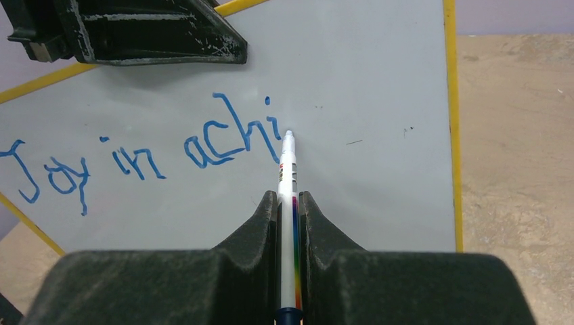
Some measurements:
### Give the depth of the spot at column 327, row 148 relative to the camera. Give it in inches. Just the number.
7.9

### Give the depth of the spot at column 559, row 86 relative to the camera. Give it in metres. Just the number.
0.407

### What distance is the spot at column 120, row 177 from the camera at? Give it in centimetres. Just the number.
21.7

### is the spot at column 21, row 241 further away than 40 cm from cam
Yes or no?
Yes.

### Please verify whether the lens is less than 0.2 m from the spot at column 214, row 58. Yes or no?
Yes.

